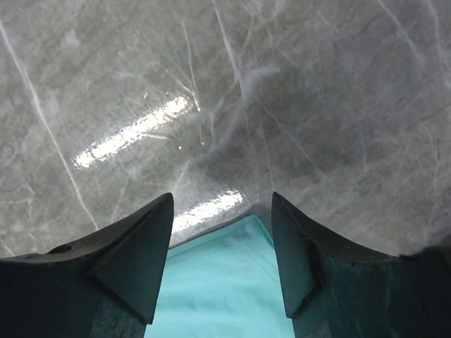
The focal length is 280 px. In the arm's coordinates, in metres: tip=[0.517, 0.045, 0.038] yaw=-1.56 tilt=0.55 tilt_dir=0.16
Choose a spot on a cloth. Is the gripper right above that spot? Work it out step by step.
Cloth: pixel (221, 291)
Where the gripper would land: (226, 186)
Error right in the image ≈ -0.004 m
Error up in the image ≈ -0.084 m
Image right, in the arm's axes = (cos(yaw), sin(yaw)) = (cos(-1.56), sin(-1.56)) = (0.011, -1.000)
Image up, in the arm's axes = (-sin(yaw), cos(yaw)) = (1.000, 0.011)
Move = error right × image right + error up × image up = -0.004 × (0.011, -1.000) + (-0.084) × (1.000, 0.011) = (-0.084, 0.003) m
New position = tip + move = (0.517, 0.045) + (-0.084, 0.003) = (0.433, 0.048) m
Distance to move = √((-0.084)² + 0.003²) = 0.084 m
Lined up (within 0.02 m)? 0.084 ≥ 0.02, so no
